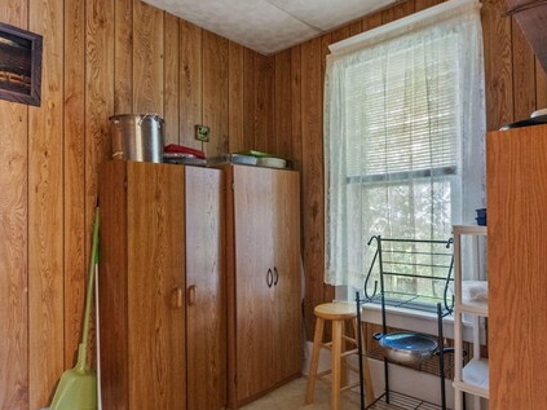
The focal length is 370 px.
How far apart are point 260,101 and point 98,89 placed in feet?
4.25

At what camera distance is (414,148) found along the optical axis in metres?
2.31

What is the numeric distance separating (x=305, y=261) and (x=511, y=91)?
1.85m

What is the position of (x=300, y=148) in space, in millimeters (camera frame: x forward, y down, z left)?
(3051, -461, -235)

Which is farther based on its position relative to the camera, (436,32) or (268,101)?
(268,101)

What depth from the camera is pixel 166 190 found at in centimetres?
222

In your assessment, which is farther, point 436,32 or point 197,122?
point 197,122

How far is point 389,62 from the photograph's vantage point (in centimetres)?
245

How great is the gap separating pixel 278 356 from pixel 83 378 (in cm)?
120

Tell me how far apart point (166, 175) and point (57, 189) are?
0.57 meters

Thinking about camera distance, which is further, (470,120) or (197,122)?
(197,122)

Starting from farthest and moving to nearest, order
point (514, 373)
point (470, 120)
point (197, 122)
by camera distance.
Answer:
point (197, 122), point (470, 120), point (514, 373)

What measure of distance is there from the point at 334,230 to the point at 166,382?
145 cm

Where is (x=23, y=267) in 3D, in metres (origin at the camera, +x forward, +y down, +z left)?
(2.09, 0.33, 1.27)

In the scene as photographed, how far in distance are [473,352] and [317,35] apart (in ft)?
8.18

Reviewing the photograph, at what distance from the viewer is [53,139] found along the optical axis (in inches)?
87.3

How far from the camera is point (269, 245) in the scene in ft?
8.71

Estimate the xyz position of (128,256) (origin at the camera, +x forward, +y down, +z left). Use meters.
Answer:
(2.06, 0.28, 0.75)

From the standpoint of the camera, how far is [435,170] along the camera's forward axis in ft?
7.18

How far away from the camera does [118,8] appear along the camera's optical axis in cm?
249

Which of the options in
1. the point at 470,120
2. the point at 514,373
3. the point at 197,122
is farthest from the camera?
the point at 197,122

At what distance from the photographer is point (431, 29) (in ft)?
7.38

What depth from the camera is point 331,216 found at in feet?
8.94
